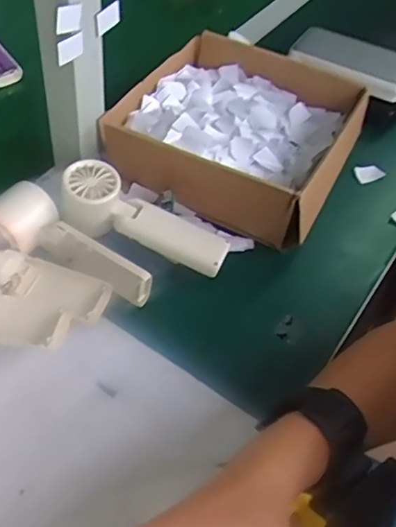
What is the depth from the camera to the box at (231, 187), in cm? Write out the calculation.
Edges: (102, 116), (315, 221)
Physical size across the view ~ 25.4 cm
Apparent size = sqrt((315 - 102)**2 + (221 - 116)**2) = 237 px
Focal length ~ 560 px
Depth = focal length * physical size / apparent size = 560 * 25.4 / 237 = 60.0 cm
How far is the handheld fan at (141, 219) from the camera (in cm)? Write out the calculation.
Edges: (62, 175), (216, 275)
Physical size across the view ~ 16.9 cm
Apparent size = sqrt((216 - 62)**2 + (275 - 175)**2) = 184 px
Depth = focal length * physical size / apparent size = 560 * 16.9 / 184 = 51.4 cm
